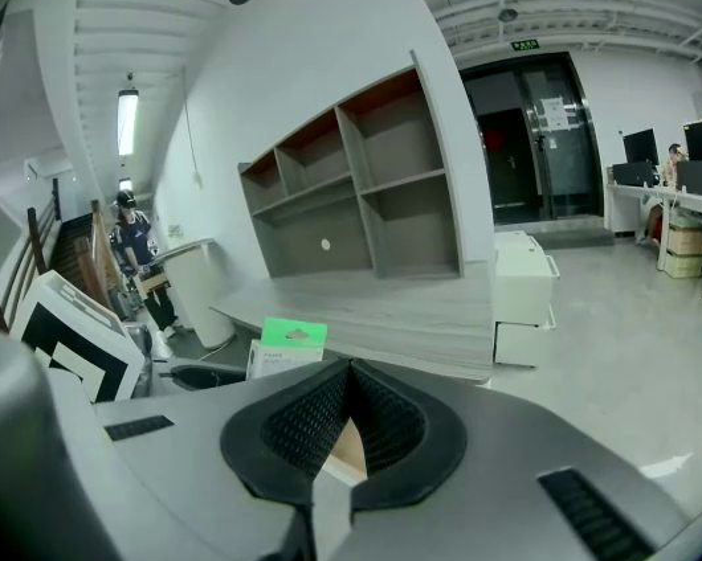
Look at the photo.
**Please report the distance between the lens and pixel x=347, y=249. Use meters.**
Somewhere near 0.765 m.

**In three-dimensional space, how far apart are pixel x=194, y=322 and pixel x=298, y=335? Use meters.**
approx 1.415 m

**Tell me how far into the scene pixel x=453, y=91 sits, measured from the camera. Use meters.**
Close to 0.357 m.

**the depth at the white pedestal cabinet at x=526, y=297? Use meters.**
Somewhere near 0.675 m.

